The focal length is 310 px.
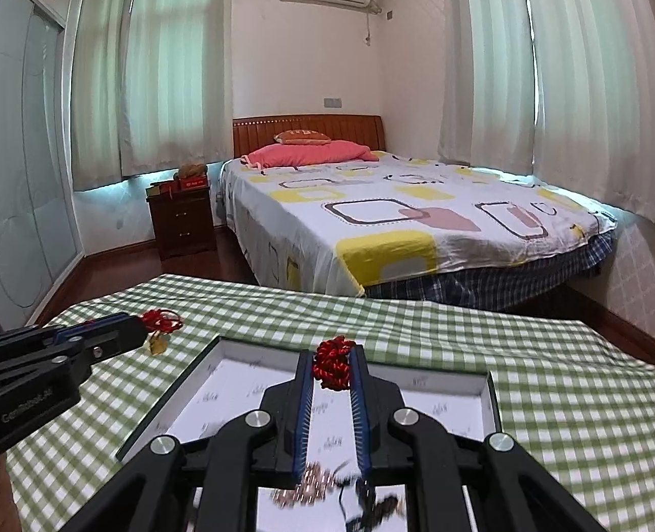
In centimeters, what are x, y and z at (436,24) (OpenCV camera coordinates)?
(81.3, -184.5, 172.2)

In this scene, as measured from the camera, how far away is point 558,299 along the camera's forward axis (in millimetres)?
1265

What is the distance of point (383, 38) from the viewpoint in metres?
2.321

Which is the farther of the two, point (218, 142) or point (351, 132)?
point (351, 132)

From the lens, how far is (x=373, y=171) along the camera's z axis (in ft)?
5.248

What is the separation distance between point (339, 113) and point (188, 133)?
1310 millimetres

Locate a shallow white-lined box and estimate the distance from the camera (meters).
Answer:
[441,381], 0.305 meters

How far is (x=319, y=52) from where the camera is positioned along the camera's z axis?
2279 mm

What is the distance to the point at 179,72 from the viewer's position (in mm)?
1839

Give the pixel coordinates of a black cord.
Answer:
(370,508)

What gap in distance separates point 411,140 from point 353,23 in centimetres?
131.4

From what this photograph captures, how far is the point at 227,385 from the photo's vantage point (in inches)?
13.01

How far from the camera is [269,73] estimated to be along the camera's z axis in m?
2.202

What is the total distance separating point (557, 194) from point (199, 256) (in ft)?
7.221

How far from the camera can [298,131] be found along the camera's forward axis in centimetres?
216.0

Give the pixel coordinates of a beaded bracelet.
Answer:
(304,488)

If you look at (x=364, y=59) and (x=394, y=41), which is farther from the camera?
(x=364, y=59)

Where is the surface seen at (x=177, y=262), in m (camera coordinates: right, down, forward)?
(-1.032, -0.034, 1.973)

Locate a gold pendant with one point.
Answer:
[157, 344]

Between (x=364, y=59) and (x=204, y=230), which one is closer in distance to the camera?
(x=204, y=230)

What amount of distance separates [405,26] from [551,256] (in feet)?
7.732
